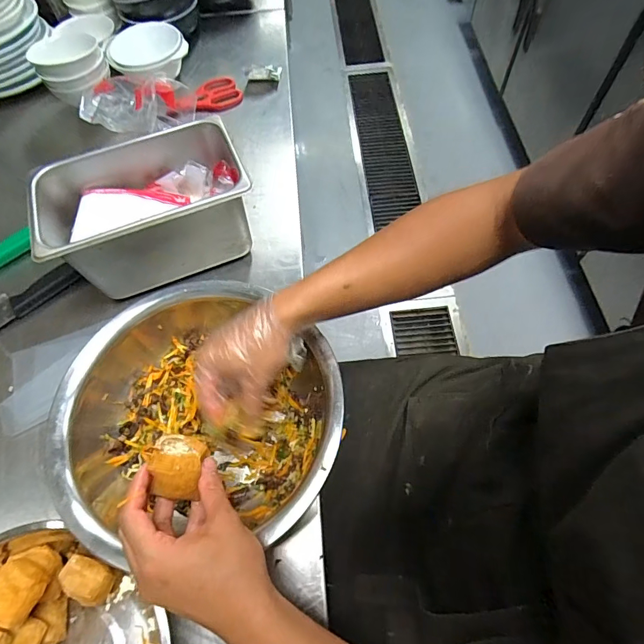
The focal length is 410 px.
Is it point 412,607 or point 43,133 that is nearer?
point 412,607

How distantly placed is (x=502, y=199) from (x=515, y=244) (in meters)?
0.049

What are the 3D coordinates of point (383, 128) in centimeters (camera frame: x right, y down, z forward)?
(28.5, -90.3, 191.3)

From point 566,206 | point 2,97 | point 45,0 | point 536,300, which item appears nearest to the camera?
point 566,206

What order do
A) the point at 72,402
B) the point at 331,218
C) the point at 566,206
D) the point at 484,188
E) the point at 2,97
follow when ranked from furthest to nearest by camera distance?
the point at 331,218 → the point at 2,97 → the point at 72,402 → the point at 484,188 → the point at 566,206

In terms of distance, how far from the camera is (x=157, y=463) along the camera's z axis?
334mm

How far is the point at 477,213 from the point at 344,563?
0.408m

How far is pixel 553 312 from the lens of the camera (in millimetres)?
1326

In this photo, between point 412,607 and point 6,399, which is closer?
point 412,607

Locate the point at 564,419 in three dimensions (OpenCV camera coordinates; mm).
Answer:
(163, 65, 275)

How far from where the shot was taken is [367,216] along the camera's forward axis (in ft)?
5.794

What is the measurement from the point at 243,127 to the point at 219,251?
31.4 cm

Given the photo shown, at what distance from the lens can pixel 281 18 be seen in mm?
964

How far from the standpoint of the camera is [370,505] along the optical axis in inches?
19.30

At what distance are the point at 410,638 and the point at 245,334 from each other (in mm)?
340

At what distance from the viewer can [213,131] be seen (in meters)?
0.563

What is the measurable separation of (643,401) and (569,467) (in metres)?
0.065

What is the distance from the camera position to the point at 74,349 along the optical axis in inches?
21.86

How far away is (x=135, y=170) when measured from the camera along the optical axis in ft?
1.932

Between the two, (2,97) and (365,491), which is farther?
(2,97)

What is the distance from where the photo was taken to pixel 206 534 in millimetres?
310

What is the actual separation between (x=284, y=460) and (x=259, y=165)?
0.501 meters

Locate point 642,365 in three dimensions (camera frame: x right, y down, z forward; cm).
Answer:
(18.1, 2.5, 23.1)
